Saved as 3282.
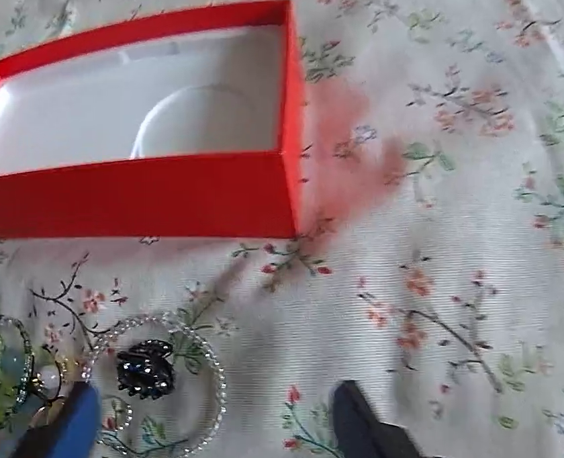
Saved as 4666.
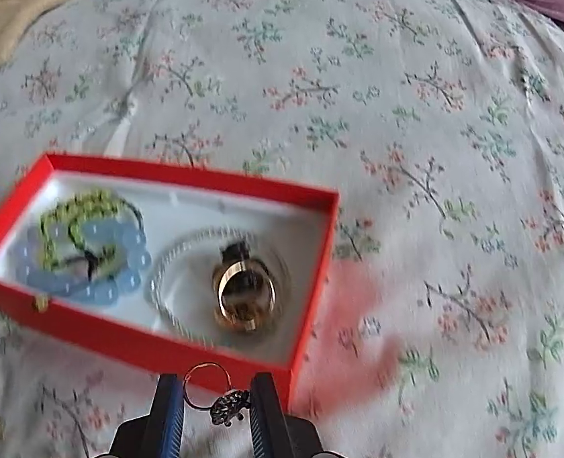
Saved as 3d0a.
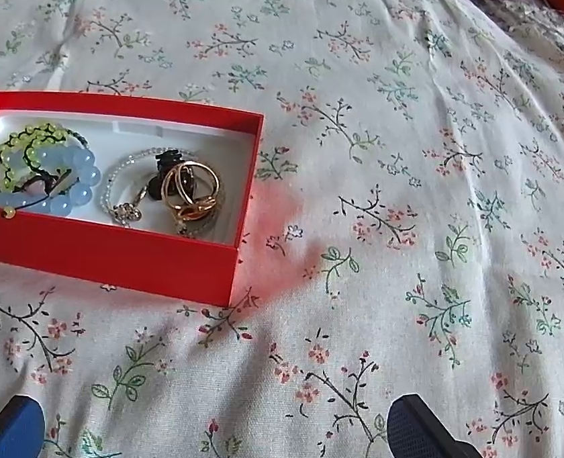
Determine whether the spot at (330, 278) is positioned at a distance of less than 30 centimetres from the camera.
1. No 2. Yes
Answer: 2
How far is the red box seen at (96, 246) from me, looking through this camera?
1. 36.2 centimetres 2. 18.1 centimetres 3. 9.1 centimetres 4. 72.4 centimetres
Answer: 2
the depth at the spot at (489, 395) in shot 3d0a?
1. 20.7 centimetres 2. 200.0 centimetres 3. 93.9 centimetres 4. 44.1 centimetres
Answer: 1
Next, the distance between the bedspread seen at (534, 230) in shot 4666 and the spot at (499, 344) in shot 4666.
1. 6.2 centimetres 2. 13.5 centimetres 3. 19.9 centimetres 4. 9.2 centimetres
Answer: 4
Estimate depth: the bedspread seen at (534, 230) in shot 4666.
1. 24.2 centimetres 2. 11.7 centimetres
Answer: 1
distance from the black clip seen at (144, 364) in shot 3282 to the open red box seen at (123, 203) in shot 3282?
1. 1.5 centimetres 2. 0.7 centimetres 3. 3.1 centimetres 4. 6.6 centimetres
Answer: 4
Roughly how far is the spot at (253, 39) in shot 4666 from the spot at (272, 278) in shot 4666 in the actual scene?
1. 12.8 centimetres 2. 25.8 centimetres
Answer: 2
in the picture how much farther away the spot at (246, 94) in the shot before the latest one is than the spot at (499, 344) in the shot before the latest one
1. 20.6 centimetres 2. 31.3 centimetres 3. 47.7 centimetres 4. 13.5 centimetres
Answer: 4
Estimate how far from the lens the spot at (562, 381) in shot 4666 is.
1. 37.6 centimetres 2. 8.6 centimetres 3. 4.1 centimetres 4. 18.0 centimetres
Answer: 4
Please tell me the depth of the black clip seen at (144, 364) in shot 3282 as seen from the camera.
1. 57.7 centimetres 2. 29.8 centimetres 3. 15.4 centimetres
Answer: 3
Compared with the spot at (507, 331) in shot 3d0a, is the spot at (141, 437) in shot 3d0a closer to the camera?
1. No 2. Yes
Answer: 2
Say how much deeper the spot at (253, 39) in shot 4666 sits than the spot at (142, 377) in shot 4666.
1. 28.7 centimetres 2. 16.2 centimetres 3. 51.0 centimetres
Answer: 2
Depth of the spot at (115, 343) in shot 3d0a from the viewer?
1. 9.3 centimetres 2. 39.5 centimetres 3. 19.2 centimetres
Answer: 3
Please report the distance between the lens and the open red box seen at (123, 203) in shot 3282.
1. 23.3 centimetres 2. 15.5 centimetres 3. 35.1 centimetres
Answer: 2
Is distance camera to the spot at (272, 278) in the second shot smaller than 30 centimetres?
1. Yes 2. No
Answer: 1
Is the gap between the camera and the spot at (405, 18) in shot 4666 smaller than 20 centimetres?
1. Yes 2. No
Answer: 2
